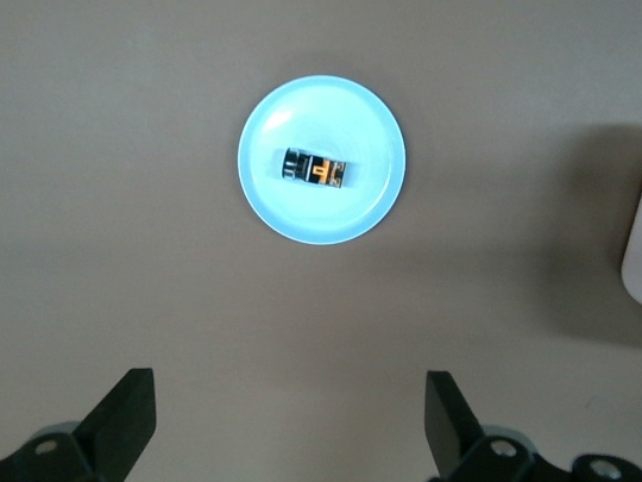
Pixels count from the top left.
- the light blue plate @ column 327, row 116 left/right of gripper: Right
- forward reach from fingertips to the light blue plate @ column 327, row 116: 14.3 in
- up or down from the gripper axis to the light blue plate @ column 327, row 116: Up
